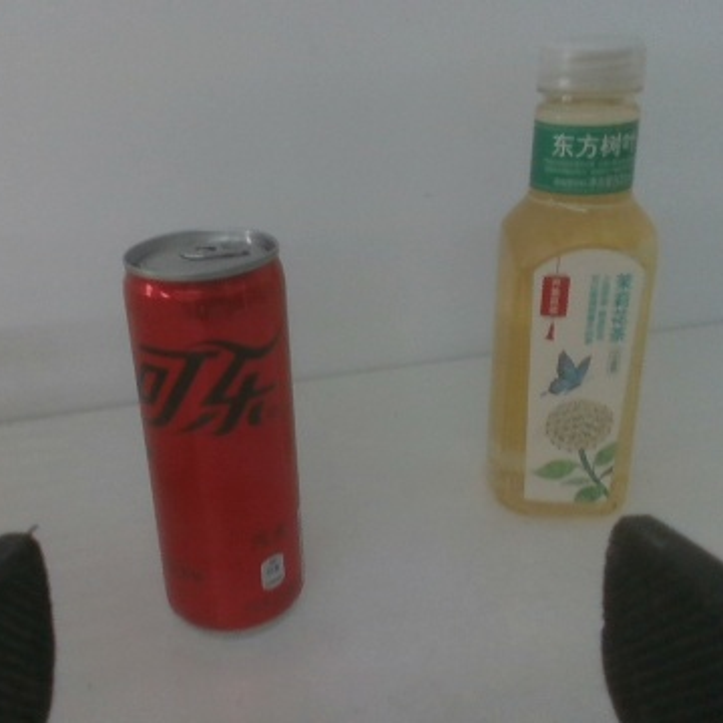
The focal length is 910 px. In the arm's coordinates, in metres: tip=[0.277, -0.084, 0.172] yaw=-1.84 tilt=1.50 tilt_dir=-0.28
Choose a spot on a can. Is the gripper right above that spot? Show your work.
Can: pixel (213, 424)
Where the gripper would land: below the image
Error right in the image ≈ -0.028 m
Error up in the image ≈ 0.173 m
Image right, in the arm's axes = (cos(yaw), sin(yaw)) = (cos(-1.84), sin(-1.84)) = (-0.266, -0.964)
Image up, in the arm's axes = (-sin(yaw), cos(yaw)) = (0.964, -0.266)
Move = error right * image right + error up * image up = -0.028 * (-0.266, -0.964) + 0.173 * (0.964, -0.266) = (0.174, -0.019) m
Goal = tip + move = (0.277, -0.084) + (0.174, -0.019) = (0.451, -0.103) m
Length of the move = sqrt(0.174^2 + (-0.019)^2) = 0.175 m
Lined up (within 0.02 m)? 0.175 >= 0.02, so no
